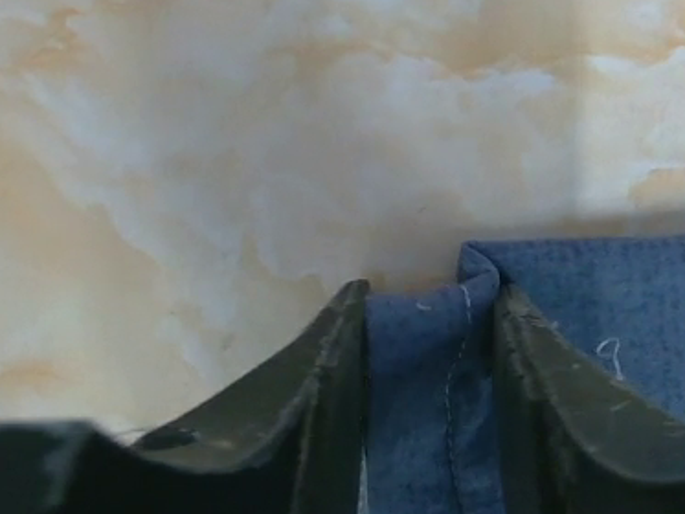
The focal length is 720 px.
Question: Determine whether the point at (166, 32) is positioned at a distance of less than 8.6 inches from the camera. Return a boolean.
Answer: true

Question: Can you estimate how far the point at (147, 417) is from the point at (537, 344), in inches?
Answer: 3.8

Question: How far back from the lens is the point at (539, 43), in inches?
Answer: 5.3

Question: Out of the point at (245, 434) and the point at (548, 13), which is closer in?
Answer: point at (245, 434)

Question: Camera-wise, the point at (537, 344) or the point at (147, 417), which is closer?
Answer: point at (537, 344)

